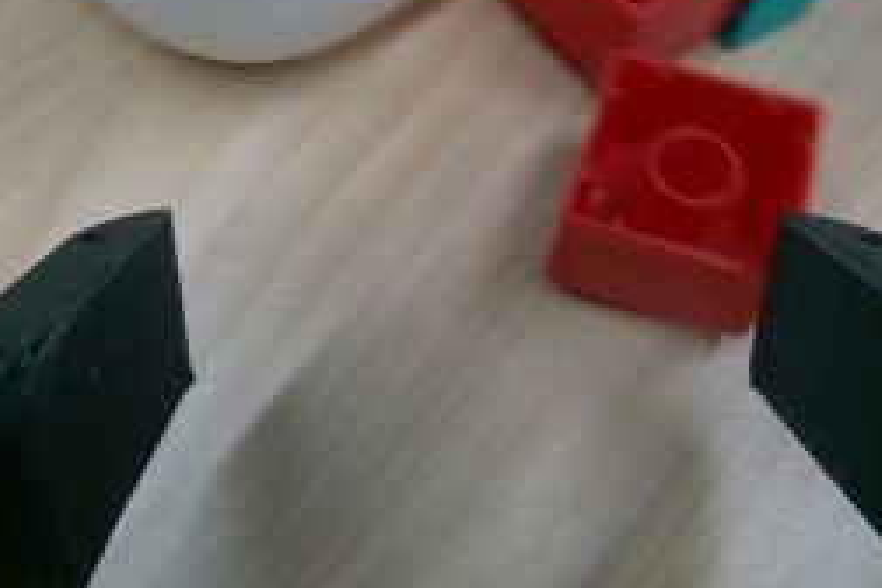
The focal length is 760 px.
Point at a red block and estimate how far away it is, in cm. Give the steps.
Pixel: (691, 180)
Edges: (656, 312), (720, 79)
Apparent span = √((720 − 656)² + (312 − 79)²) = 242 px
Real span ≈ 3.6 cm
Distance = focal length × real span / apparent span = 760 × 3.6 / 242 = 11.3 cm
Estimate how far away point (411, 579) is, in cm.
10.5
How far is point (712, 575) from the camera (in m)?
0.104
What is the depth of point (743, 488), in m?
0.109
